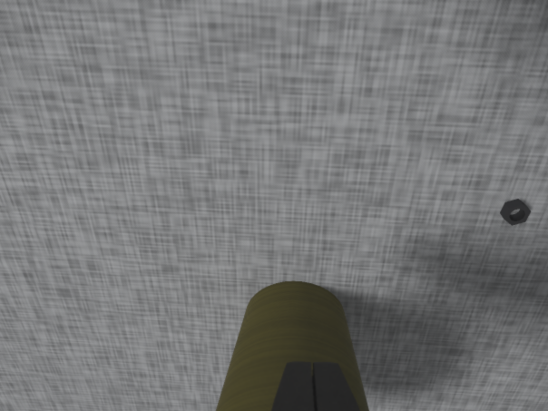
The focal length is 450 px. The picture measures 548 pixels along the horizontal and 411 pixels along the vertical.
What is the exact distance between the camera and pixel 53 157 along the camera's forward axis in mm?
195

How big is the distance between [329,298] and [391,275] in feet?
0.107

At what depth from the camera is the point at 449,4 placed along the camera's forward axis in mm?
153

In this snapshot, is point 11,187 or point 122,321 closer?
point 11,187

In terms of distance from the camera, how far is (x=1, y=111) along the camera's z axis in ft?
0.605

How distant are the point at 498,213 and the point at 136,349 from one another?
208 millimetres

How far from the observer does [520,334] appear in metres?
0.238

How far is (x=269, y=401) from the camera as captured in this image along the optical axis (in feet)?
0.535

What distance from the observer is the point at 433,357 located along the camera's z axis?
25.2 centimetres

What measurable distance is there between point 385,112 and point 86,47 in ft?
0.380

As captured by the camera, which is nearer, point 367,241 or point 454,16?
point 454,16

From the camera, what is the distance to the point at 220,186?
0.198 meters

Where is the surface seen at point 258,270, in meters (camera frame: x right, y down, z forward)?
(-0.008, 0.033, 0.224)

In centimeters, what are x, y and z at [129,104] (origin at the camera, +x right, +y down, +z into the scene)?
(-5.8, -4.0, 18.0)

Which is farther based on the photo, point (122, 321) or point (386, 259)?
point (122, 321)

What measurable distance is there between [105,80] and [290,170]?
8.2 cm

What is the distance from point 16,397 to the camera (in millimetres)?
298
